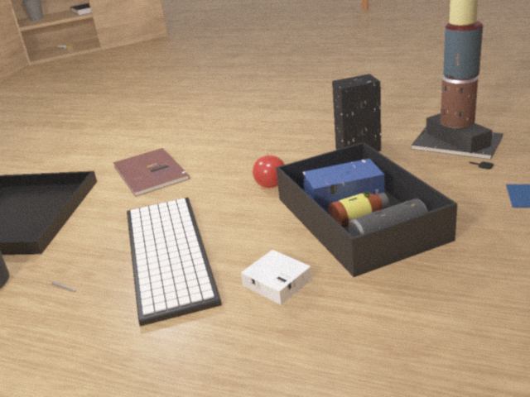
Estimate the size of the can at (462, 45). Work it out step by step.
Real size ≈ 10.9 cm
Opposite edges: (461, 80), (464, 26)
Apparent size = √((464 - 461)² + (80 - 26)²) = 54 px
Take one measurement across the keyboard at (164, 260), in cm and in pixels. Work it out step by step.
Real size ≈ 12.9 cm
Opposite edges: (133, 268), (205, 250)
Apparent size = √((205 - 133)² + (268 - 250)²) = 74 px
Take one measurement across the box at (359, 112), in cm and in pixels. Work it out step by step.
Real size ≈ 10.2 cm
Opposite edges: (334, 113), (380, 112)
Apparent size = √((380 - 334)² + (113 - 112)²) = 46 px
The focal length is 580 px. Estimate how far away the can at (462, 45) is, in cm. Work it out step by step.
Depth = focal length × real size / apparent size = 580 × 10.9 / 54 = 117.1 cm
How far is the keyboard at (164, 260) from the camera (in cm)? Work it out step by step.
Depth = focal length × real size / apparent size = 580 × 12.9 / 74 = 101.1 cm
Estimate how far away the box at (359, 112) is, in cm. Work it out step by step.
Depth = focal length × real size / apparent size = 580 × 10.2 / 46 = 128.6 cm
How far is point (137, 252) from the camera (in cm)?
104.1
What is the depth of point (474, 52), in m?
1.182
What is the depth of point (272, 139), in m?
1.453
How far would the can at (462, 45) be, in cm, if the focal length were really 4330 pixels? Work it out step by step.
Depth = focal length × real size / apparent size = 4330 × 10.9 / 54 = 874.0 cm
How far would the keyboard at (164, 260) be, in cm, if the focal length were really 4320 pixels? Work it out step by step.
Depth = focal length × real size / apparent size = 4320 × 12.9 / 74 = 753.1 cm
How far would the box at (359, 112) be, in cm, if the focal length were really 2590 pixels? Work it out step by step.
Depth = focal length × real size / apparent size = 2590 × 10.2 / 46 = 574.3 cm
